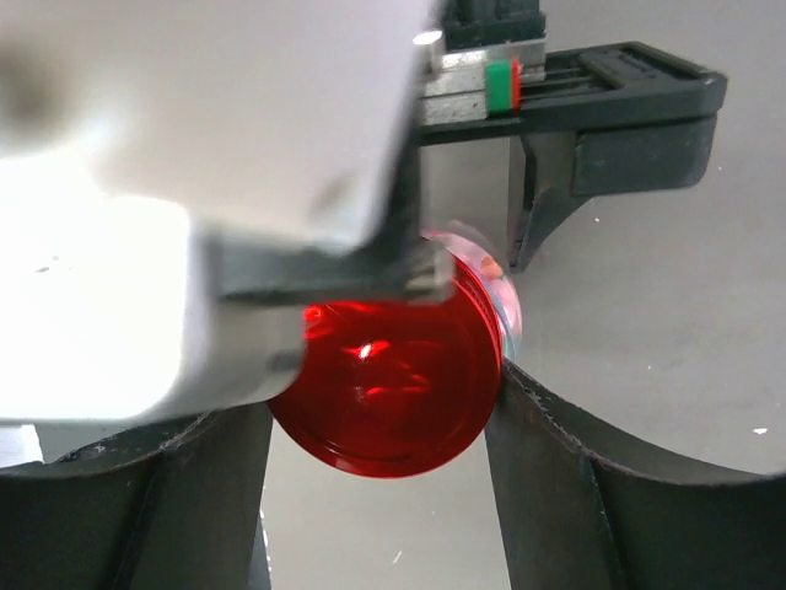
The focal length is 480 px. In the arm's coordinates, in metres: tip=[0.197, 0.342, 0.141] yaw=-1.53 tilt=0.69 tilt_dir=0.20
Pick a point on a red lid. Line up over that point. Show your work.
Red lid: pixel (391, 396)
Where the gripper would land: (380, 364)
Error right in the picture: about 0.006 m
Error up in the picture: about 0.002 m
Picture right, in the arm's axes = (cos(yaw), sin(yaw)) = (cos(-1.53), sin(-1.53)) = (0.041, -0.999)
Picture up, in the arm's axes = (-sin(yaw), cos(yaw)) = (0.999, 0.041)
Move = error right * picture right + error up * picture up = 0.006 * (0.041, -0.999) + 0.002 * (0.999, 0.041) = (0.002, -0.006) m
New position = tip + move = (0.197, 0.342) + (0.002, -0.006) = (0.199, 0.336) m
Distance to move = sqrt(0.002^2 + (-0.006)^2) = 0.006 m
Already lined up (within 0.02 m)? 0.006 < 0.02, so yes
